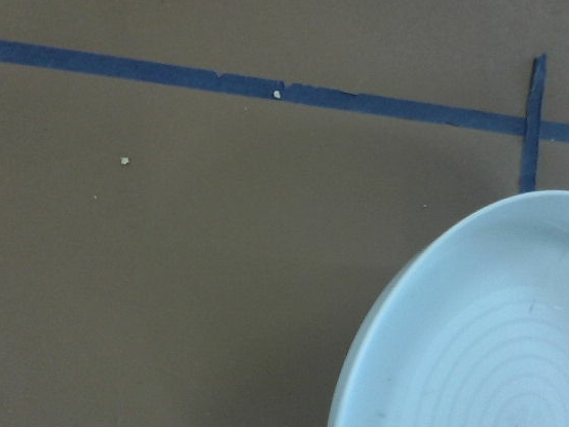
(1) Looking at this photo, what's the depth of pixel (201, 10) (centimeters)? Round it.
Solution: 24
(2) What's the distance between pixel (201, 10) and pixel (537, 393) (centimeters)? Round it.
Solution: 23
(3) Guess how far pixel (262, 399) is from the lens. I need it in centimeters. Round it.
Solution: 24
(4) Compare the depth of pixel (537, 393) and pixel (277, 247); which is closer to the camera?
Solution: pixel (537, 393)
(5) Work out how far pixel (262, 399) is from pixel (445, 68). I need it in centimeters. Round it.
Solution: 20
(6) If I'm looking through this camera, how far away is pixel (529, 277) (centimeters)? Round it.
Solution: 19
